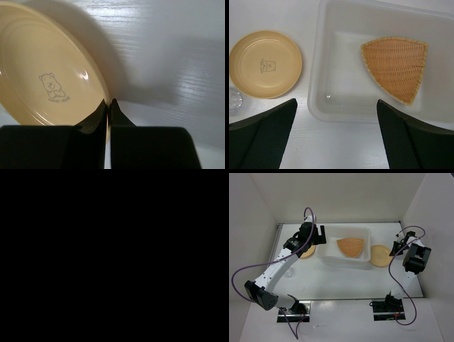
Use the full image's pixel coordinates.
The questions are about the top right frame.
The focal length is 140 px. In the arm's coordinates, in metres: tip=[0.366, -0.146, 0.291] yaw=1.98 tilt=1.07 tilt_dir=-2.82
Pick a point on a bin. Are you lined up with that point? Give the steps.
Bin: pixel (317, 70)
Going straight down, the gripper lands at: (324, 106)
Offset right in the picture ≈ -0.023 m
Offset up in the picture ≈ 0.078 m
Picture right, in the arm's axes = (cos(yaw), sin(yaw)) = (cos(1.98), sin(1.98)) = (-0.398, 0.917)
Picture up, in the arm's axes = (-sin(yaw), cos(yaw)) = (-0.917, -0.398)
Move = offset right × picture right + offset up × picture up = -0.023 × (-0.398, 0.917) + 0.078 × (-0.917, -0.398) = (-0.062, -0.052) m
Target = tip + move = (0.366, -0.146) + (-0.062, -0.052) = (0.304, -0.198) m
Distance to move = √((-0.062)² + (-0.052)²) = 0.081 m
Lined up (within 0.02 m)? 0.081 ≥ 0.02, so no
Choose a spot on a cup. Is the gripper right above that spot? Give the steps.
Cup: pixel (234, 99)
Going straight down, the gripper lands at: (324, 106)
Offset right in the picture ≈ -0.252 m
Offset up in the picture ≈ 0.015 m
Picture right, in the arm's axes = (cos(yaw), sin(yaw)) = (cos(1.98), sin(1.98)) = (-0.398, 0.917)
Picture up, in the arm's axes = (-sin(yaw), cos(yaw)) = (-0.917, -0.398)
Move = offset right × picture right + offset up × picture up = -0.252 × (-0.398, 0.917) + 0.015 × (-0.917, -0.398) = (0.087, -0.237) m
Target = tip + move = (0.366, -0.146) + (0.087, -0.237) = (0.453, -0.383) m
Distance to move = √(0.087² + (-0.237)²) = 0.252 m
Lined up (within 0.02 m)? 0.252 ≥ 0.02, so no
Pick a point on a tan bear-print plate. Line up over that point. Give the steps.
Tan bear-print plate: pixel (265, 68)
Going straight down, the gripper lands at: (324, 106)
Offset right in the picture ≈ -0.178 m
Offset up in the picture ≈ 0.108 m
Picture right, in the arm's axes = (cos(yaw), sin(yaw)) = (cos(1.98), sin(1.98)) = (-0.398, 0.917)
Picture up, in the arm's axes = (-sin(yaw), cos(yaw)) = (-0.917, -0.398)
Move = offset right × picture right + offset up × picture up = -0.178 × (-0.398, 0.917) + 0.108 × (-0.917, -0.398) = (-0.028, -0.206) m
Target = tip + move = (0.366, -0.146) + (-0.028, -0.206) = (0.338, -0.352) m
Distance to move = √((-0.028)² + (-0.206)²) = 0.208 m
Lined up before moving (within 0.02 m)? 0.208 ≥ 0.02, so no
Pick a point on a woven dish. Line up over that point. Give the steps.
Woven dish: pixel (396, 66)
Going straight down, the gripper lands at: (324, 106)
Offset right in the picture ≈ 0.217 m
Offset up in the picture ≈ 0.125 m
Picture right, in the arm's axes = (cos(yaw), sin(yaw)) = (cos(1.98), sin(1.98)) = (-0.398, 0.917)
Picture up, in the arm's axes = (-sin(yaw), cos(yaw)) = (-0.917, -0.398)
Move = offset right × picture right + offset up × picture up = 0.217 × (-0.398, 0.917) + 0.125 × (-0.917, -0.398) = (-0.201, 0.149) m
Target = tip + move = (0.366, -0.146) + (-0.201, 0.149) = (0.165, 0.003) m
Distance to move = √((-0.201)² + 0.149²) = 0.250 m
Lined up before moving (within 0.02 m)? 0.250 ≥ 0.02, so no
